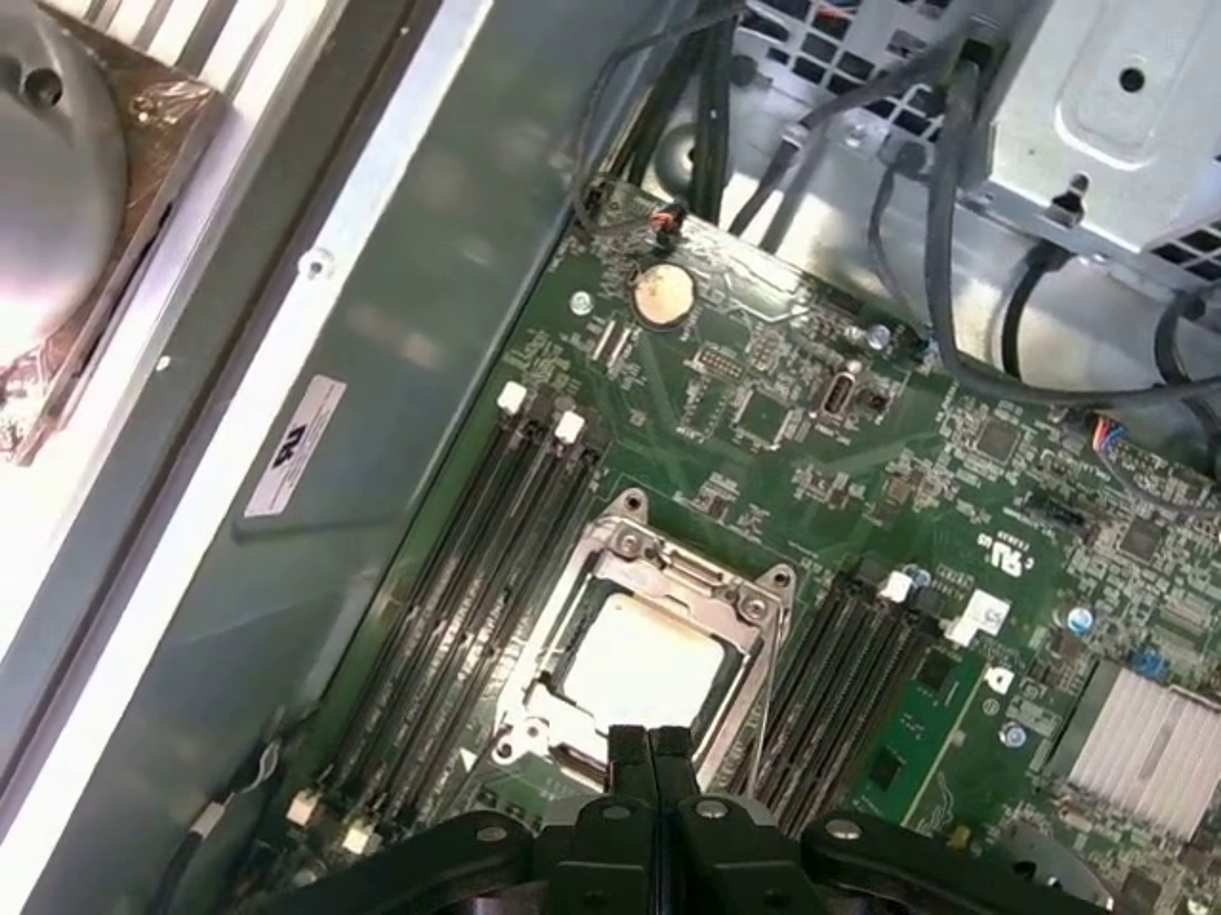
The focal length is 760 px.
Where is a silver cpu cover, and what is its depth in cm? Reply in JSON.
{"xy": [655, 637], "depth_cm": 24.5}
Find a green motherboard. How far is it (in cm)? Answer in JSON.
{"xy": [981, 589], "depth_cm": 25.2}
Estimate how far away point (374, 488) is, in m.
0.206
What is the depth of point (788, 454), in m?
0.254
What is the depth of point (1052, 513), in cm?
24.5
